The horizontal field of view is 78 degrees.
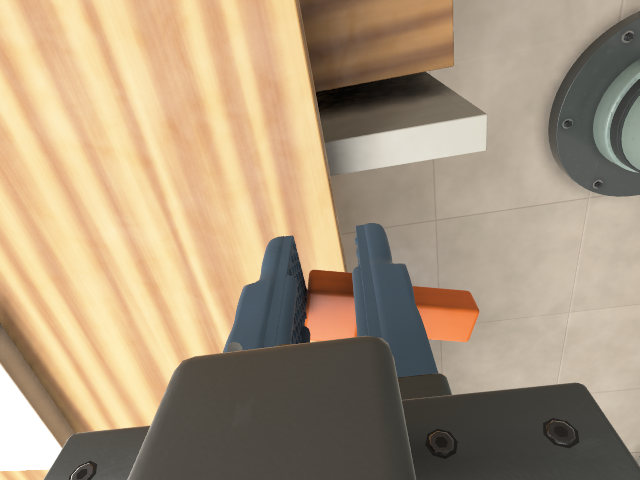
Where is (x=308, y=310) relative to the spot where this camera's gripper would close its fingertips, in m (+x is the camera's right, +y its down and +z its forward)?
(-0.008, 0.019, -0.004)

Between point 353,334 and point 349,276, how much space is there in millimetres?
23

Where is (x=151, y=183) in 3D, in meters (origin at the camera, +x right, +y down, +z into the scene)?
(-0.163, -0.055, 0.384)

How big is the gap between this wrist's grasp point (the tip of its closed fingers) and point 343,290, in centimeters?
1.4

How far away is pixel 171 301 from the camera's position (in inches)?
18.04

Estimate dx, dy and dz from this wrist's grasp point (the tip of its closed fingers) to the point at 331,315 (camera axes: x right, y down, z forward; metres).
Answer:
(0.000, 0.022, -0.003)

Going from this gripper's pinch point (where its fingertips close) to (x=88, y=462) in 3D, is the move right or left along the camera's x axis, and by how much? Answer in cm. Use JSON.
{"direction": "left", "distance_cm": 4.5}

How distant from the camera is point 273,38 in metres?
0.32

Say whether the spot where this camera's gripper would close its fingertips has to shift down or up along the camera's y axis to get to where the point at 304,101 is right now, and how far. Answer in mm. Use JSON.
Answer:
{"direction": "up", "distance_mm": 127}

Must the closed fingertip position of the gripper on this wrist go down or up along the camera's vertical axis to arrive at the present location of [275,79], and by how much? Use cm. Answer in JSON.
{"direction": "up", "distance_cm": 14.3}

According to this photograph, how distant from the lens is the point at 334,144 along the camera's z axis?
43.2cm

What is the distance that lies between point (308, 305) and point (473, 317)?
0.07 meters

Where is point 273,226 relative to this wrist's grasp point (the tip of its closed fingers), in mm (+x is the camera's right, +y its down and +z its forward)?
(-51, -22, 247)

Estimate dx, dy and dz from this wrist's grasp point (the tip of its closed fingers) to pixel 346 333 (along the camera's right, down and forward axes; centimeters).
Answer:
(0.7, 3.0, 0.2)

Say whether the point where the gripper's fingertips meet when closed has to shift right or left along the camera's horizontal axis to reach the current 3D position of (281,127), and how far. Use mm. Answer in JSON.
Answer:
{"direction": "left", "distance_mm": 38}

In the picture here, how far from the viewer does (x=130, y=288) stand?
0.45 metres

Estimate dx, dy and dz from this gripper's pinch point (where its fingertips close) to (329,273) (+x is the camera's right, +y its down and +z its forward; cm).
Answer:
(0.0, 0.6, 0.3)

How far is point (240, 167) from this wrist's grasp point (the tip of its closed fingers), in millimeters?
242

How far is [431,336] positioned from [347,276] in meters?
0.04

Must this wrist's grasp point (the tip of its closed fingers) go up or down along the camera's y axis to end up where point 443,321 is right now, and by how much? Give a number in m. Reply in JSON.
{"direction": "down", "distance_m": 0.024}
